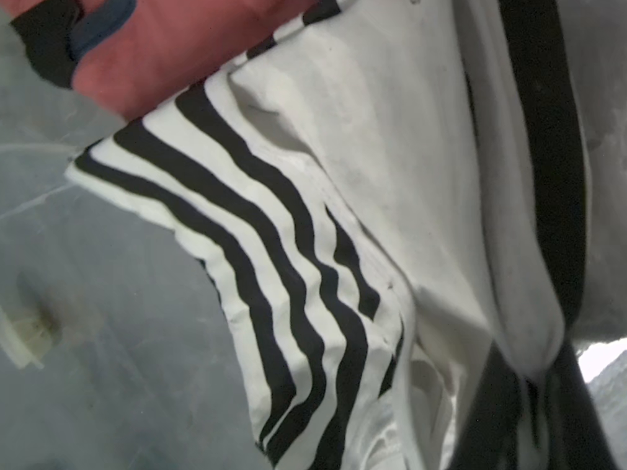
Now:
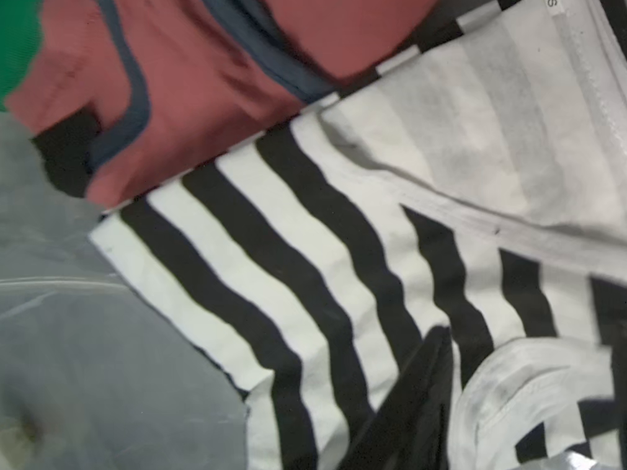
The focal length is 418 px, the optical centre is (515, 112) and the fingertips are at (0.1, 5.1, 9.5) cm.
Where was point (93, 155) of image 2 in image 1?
[75, 41]
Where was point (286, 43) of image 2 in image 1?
out of view
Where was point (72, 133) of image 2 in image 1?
[51, 16]
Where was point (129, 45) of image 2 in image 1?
out of view
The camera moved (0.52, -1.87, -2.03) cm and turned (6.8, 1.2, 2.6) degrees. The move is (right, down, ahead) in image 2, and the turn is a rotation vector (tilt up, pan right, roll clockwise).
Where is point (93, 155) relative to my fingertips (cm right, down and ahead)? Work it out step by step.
Match in image 1: (75, 41)
Lens distortion: small, but non-square pixels can throw off triangulation
Depth by eye ≈ 21.2 cm
Right of the camera ≈ -21.6 cm
Down from the camera ≈ 2.1 cm
From the fingertips = (right, down, depth) - fingertips = (-21.6, 2.1, 21.2) - (0.1, 5.1, 9.5) = (-21.7, -3.0, 11.7) cm
Would closing now pinch that exact spot? no
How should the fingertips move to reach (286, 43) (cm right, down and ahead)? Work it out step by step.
Match in image 1: out of view, so can't triangulate
Depth by eye ≈ 18.6 cm
Right of the camera ≈ -10.3 cm
Down from the camera ≈ -2.9 cm
From the fingertips = (right, down, depth) - fingertips = (-10.3, -2.9, 18.6) - (0.1, 5.1, 9.5) = (-10.4, -8.0, 9.1) cm
Would closing now pinch that exact spot? no
